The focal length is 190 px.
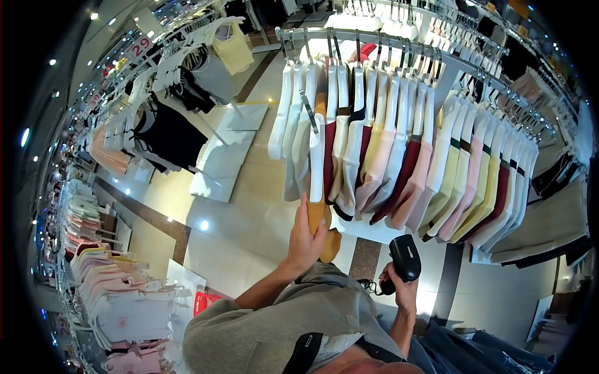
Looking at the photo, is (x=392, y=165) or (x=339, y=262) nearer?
(x=392, y=165)

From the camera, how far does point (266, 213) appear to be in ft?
5.922

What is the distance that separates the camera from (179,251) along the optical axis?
181.9 centimetres

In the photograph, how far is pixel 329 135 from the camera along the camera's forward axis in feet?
1.279

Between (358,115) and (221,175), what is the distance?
1.930 meters

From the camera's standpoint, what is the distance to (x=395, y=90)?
320 millimetres

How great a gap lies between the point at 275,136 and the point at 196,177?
1991 millimetres

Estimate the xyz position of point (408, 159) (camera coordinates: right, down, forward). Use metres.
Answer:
(0.208, -0.086, 0.356)

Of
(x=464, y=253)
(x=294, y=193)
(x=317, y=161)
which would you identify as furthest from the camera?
(x=464, y=253)

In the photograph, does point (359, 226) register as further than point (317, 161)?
Yes

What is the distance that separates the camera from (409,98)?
1.074 feet

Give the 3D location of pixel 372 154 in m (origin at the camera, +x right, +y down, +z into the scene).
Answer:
(0.133, -0.098, 0.382)

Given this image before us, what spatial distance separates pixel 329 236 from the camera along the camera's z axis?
549 mm

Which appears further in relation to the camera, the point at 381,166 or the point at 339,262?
the point at 339,262

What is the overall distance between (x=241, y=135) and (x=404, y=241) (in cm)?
220.2

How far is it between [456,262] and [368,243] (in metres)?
0.945

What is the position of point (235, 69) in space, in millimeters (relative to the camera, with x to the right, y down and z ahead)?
(-603, -1076, 1210)

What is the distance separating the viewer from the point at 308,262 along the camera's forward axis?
1.180 feet

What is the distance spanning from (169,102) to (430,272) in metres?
2.799

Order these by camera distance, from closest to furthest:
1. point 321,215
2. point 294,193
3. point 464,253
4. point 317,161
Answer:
point 317,161 < point 321,215 < point 294,193 < point 464,253

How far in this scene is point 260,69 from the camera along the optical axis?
2835mm

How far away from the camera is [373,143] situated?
1.234ft

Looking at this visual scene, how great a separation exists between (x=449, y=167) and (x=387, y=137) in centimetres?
15.2
